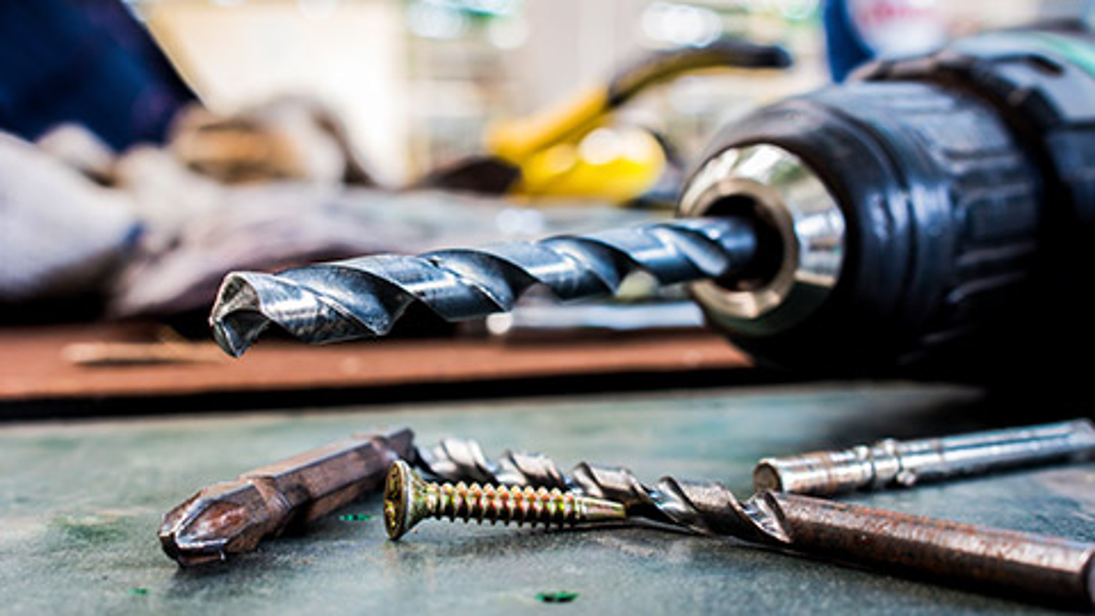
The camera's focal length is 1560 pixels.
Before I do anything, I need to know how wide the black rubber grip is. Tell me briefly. The width of the black rubber grip is 1.8 in.
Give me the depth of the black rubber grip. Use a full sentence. The black rubber grip appears at a camera distance of 8.2 in.
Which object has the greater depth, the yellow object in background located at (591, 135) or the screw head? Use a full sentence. Of the yellow object in background located at (591, 135) and the screw head, the more distant from the viewpoint is the yellow object in background.
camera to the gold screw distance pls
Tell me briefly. The gold screw is at a depth of 7.1 in.
